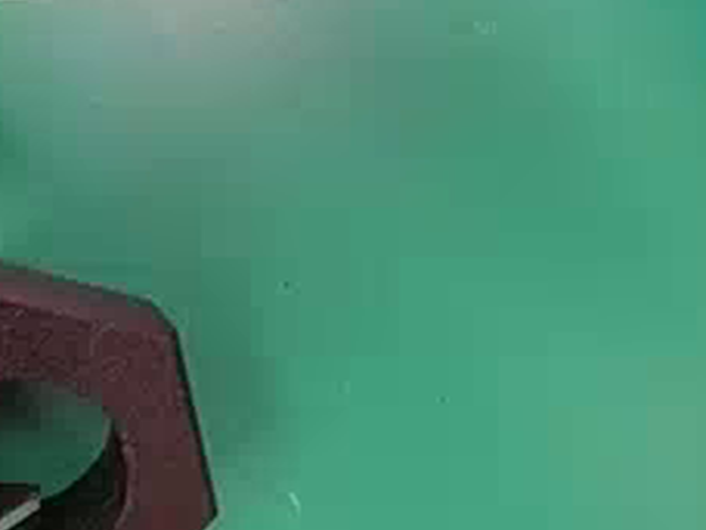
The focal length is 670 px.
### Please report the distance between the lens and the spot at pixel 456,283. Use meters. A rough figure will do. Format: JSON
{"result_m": 0.25}

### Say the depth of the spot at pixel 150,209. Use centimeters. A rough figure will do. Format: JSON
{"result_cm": 21}

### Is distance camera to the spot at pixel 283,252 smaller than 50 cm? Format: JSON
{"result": true}

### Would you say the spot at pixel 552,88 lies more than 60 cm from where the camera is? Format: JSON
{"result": false}

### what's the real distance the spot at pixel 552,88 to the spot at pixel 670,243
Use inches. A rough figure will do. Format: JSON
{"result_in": 4}

